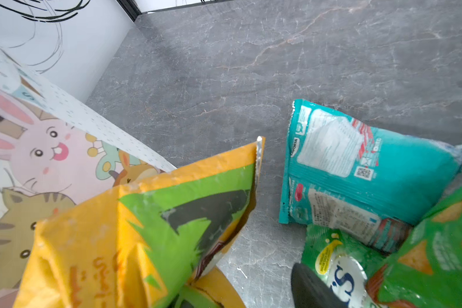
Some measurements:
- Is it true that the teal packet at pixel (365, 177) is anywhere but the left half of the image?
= yes
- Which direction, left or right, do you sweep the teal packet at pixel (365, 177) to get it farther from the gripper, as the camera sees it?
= right
